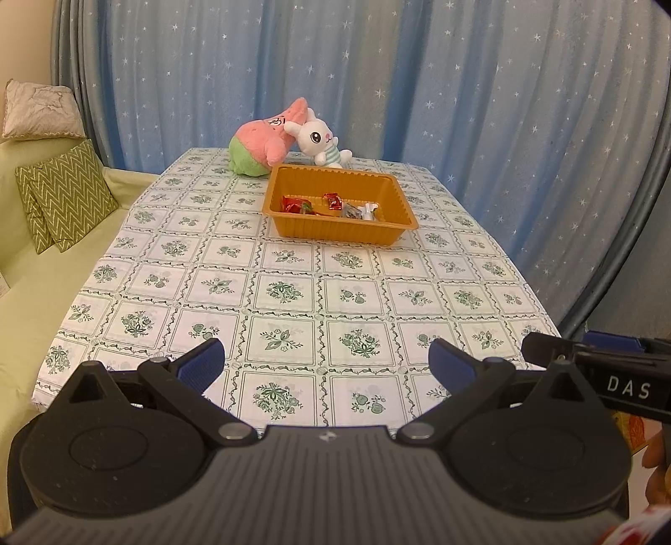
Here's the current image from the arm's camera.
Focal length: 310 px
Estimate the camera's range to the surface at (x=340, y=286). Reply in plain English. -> That's 48.1 centimetres.
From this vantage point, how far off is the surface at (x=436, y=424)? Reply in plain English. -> Approximately 6.1 centimetres.
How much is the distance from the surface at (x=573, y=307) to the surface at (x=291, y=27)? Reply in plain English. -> Approximately 163.4 centimetres.
